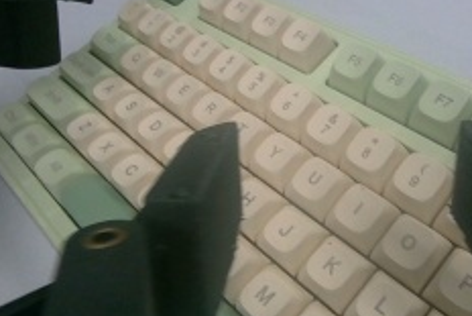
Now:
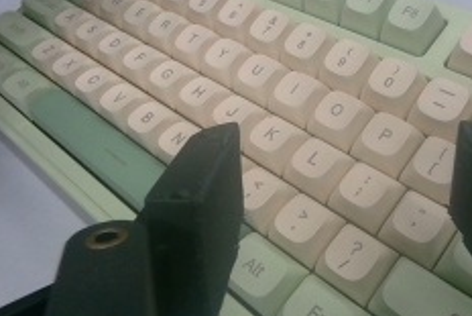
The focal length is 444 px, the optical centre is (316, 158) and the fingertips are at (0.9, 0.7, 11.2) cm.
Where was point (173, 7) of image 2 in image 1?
[221, 87]
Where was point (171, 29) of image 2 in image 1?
[217, 114]
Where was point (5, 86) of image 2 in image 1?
[37, 167]
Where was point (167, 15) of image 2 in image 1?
[214, 96]
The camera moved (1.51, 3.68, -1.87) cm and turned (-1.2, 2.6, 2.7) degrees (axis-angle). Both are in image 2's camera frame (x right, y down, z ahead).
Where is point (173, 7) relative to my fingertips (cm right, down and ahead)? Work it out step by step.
Match in image 1: (221, 87)
Lens distortion: small
With the camera's turn undone = (221, 87) rotated by (1.2, -2.6, -2.7) degrees = (196, 82)
Shift in y = 82 − 7 = 75 px
Pixels from centre = 82 − 158 = -76 px
Depth = (focal length × move down − pixels from centre × move ahead) ÷ shift = (444 × 3.68 − (-76) × (-1.87)) ÷ 75 = (1633.92 − 142.12) ÷ 75 = 1491.8 ÷ 75 = 19.9 cm
Right of the camera = (x − centre x) × depth ÷ focal length = (173 − 316) × 19.9 ÷ 444 = -6.4 cm
Down from the camera = (y − centre y) × depth ÷ focal length = (7 − 158) × 19.9 ÷ 444 = -6.8 cm
Offset = (right, down, depth) − fingertips = (-6.4, -6.8, 19.9) − (0.9, 0.7, 11.2) = (-7.3, -7.5, 8.7) cm
Between the fingers? no
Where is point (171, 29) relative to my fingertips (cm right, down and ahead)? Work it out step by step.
Match in image 1: (217, 114)
Lens distortion: small
With the camera's turn undone = (217, 114) rotated by (1.2, -2.6, -2.7) degrees = (193, 109)
Shift in y = 109 − 29 = 80 px
Pixels from centre = 109 − 158 = -49 px
Depth = (focal length × move down − pixels from centre × move ahead) ÷ shift = (444 × 3.68 − (-49) × (-1.87)) ÷ 80 = (1633.92 − 91.63) ÷ 80 = 1542.29 ÷ 80 = 19.3 cm
Right of the camera = (x − centre x) × depth ÷ focal length = (171 − 316) × 19.3 ÷ 444 = -6.3 cm
Down from the camera = (y − centre y) × depth ÷ focal length = (29 − 158) × 19.3 ÷ 444 = -5.6 cm
Offset = (right, down, depth) − fingertips = (-6.3, -5.6, 19.3) − (0.9, 0.7, 11.2) = (-7.2, -6.3, 8.1) cm
Between the fingers? no
